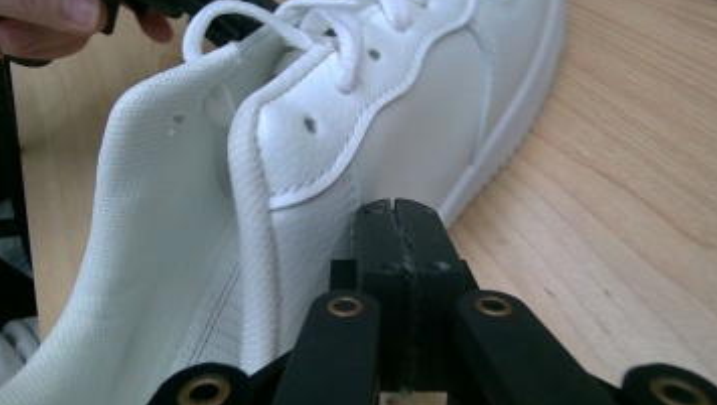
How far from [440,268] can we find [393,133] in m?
0.063

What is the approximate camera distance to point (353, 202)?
0.356 ft

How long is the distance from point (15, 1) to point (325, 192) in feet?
0.492

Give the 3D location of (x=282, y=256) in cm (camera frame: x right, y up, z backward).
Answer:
(-1.6, -1.2, -9.5)

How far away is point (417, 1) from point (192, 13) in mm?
89

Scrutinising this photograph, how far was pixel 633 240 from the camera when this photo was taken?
148 mm

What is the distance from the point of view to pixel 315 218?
3.88 inches

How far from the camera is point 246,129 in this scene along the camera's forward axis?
11.2 cm

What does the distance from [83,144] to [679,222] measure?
0.325 m

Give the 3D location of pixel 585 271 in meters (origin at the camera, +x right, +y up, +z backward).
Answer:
(0.077, -0.023, -0.148)

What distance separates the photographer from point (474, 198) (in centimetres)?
17.5

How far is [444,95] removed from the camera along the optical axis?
0.479ft

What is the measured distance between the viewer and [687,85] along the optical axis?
0.167 meters

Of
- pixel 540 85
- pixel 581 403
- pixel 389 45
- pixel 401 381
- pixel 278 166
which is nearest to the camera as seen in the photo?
pixel 581 403

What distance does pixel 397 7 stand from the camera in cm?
14.3

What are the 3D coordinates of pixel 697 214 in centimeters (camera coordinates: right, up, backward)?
(11.3, -0.4, -14.5)

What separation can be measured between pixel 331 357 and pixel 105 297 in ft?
0.301

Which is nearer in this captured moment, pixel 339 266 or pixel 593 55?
pixel 339 266

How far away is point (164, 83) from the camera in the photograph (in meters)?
0.112

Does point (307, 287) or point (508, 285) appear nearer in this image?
point (307, 287)

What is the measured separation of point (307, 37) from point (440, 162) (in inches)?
2.35

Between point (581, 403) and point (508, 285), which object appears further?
point (508, 285)

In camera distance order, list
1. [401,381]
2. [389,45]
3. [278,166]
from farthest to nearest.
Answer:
[389,45] → [278,166] → [401,381]
